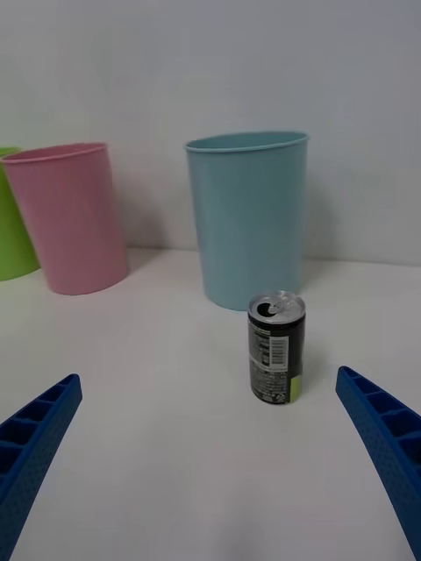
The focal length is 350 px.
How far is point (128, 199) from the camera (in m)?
0.70
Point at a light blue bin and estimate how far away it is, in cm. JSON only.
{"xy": [249, 205], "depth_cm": 41.3}
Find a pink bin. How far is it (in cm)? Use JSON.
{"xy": [69, 209], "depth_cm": 51.4}
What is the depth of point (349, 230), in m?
0.57
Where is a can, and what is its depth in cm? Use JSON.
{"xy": [275, 328], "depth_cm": 29.6}
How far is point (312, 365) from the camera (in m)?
0.39
